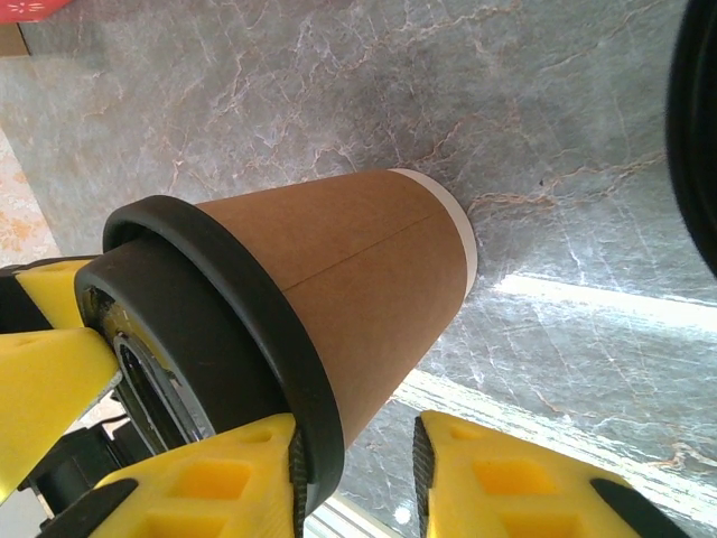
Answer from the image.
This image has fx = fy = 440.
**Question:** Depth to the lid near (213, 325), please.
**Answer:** 8.3 cm

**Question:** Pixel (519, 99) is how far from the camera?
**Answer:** 12.5 cm

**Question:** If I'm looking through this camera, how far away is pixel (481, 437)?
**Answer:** 7.6 cm

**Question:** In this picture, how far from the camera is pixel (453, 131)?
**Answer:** 14.2 cm

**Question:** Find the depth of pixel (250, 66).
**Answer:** 19.5 cm

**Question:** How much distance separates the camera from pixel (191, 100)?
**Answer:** 23.8 cm

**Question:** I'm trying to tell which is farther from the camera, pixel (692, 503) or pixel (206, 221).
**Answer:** pixel (692, 503)

